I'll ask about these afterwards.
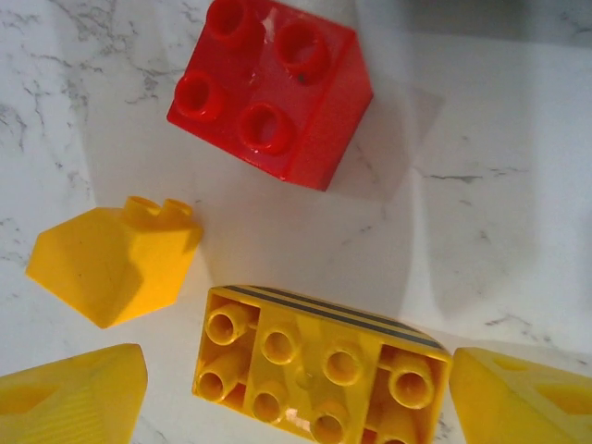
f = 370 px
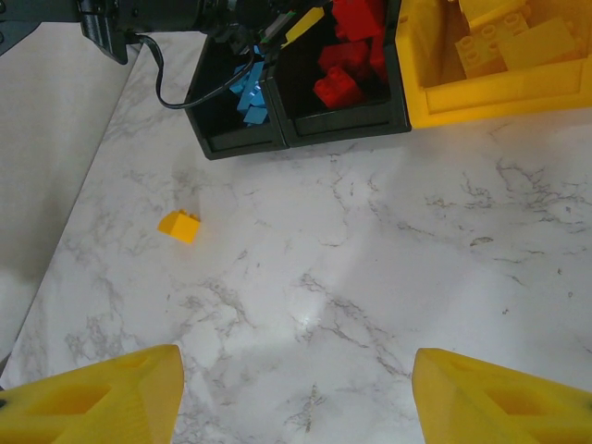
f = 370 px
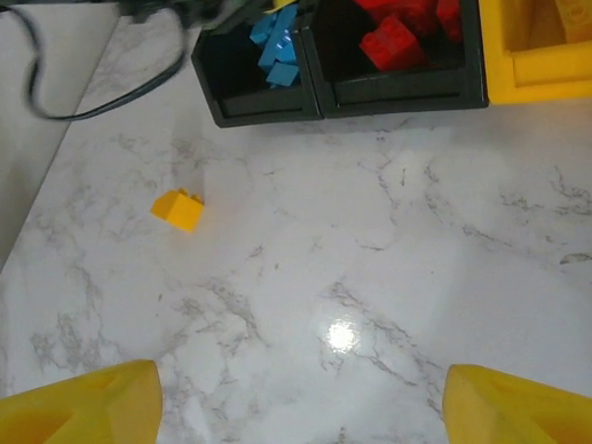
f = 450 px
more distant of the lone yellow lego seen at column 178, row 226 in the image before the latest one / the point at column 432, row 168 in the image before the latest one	the lone yellow lego seen at column 178, row 226 in the image before the latest one
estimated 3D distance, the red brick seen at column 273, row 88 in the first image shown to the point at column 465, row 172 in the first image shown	5.8 centimetres
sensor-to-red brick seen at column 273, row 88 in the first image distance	7.0 centimetres
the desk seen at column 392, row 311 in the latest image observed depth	28.6 centimetres
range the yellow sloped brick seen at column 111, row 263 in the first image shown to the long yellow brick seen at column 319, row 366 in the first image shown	5.9 centimetres
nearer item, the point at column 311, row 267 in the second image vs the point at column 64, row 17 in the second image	the point at column 64, row 17 in the second image
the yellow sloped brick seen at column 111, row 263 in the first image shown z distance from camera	9.3 centimetres
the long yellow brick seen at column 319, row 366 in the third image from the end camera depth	8.9 centimetres
